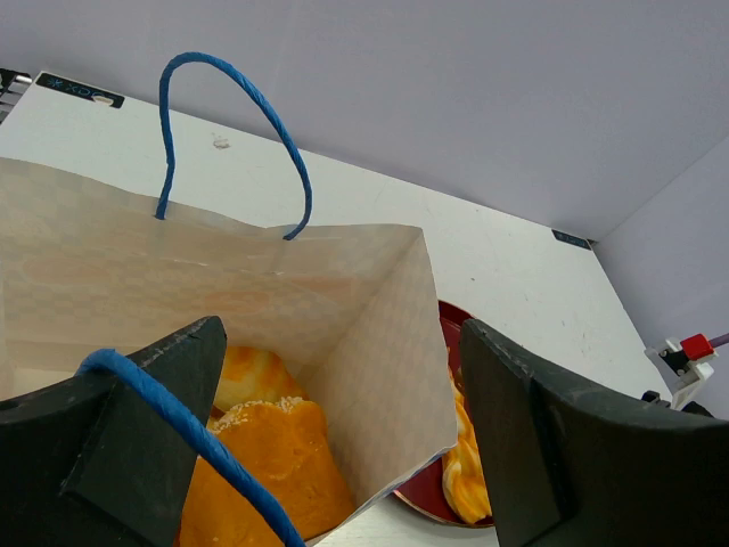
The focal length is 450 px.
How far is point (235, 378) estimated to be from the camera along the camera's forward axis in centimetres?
36.8

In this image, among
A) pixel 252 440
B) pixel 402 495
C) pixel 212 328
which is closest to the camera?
pixel 212 328

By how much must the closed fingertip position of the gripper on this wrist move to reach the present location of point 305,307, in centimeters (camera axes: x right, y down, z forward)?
(-3.5, 0.7, 20.9)

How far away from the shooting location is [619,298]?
977mm

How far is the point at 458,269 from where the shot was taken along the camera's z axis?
766mm

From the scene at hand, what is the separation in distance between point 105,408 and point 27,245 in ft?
0.833

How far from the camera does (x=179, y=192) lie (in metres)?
0.615

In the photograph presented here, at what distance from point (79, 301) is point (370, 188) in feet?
1.826

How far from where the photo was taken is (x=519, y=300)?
785mm

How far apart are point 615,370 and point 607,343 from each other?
5.8 centimetres

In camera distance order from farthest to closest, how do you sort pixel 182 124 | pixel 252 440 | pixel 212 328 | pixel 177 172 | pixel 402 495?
1. pixel 182 124
2. pixel 177 172
3. pixel 402 495
4. pixel 252 440
5. pixel 212 328

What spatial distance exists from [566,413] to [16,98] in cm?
78.8

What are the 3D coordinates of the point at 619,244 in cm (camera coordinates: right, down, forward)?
(59.7, -7.6, 100.6)

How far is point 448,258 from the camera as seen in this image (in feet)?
2.531

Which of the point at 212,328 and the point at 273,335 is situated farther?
the point at 273,335

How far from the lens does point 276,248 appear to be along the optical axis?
29.0cm

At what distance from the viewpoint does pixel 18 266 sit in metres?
0.291

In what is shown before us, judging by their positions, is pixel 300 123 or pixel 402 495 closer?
pixel 402 495

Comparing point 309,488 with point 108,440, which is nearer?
point 108,440

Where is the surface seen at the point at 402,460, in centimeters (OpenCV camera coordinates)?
(2.8, 11.1, 27.1)

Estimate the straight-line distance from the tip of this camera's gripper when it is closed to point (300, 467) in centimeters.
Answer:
16.7

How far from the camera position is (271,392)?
0.374m

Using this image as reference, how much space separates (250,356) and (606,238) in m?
0.955

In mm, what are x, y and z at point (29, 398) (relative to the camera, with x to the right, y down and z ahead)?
(-58, 21, 79)

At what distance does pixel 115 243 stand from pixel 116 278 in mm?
43

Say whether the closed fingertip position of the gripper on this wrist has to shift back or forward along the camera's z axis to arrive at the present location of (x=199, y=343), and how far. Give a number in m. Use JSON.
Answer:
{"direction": "back", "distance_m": 0.025}

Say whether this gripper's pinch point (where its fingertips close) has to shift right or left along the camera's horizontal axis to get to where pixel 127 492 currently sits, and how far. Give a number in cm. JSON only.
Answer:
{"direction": "left", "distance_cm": 3.9}
